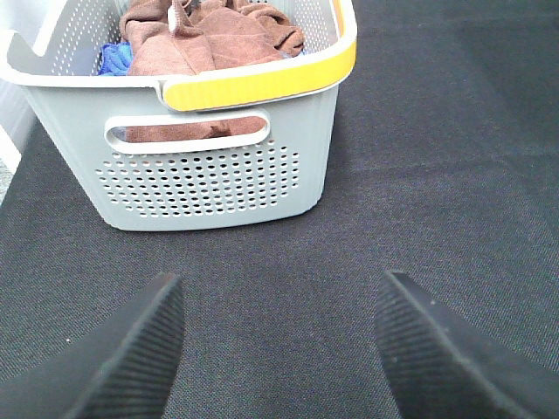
1. At what distance from the camera does the surface at (543, 21) appear? Use metres. Roughly is fine.
~0.67 m
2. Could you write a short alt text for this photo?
A light grey plastic basket with a yellow strip on its rim holds brown and blue fabric on a dark surface.
3. Between the surface at (231, 360) and the desk at (437, 175), what's closest to the camera?
The surface at (231, 360)
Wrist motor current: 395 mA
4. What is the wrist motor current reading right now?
The wrist motor current reads 395 mA.
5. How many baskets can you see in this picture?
There is one basket.
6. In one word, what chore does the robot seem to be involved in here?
Laundry
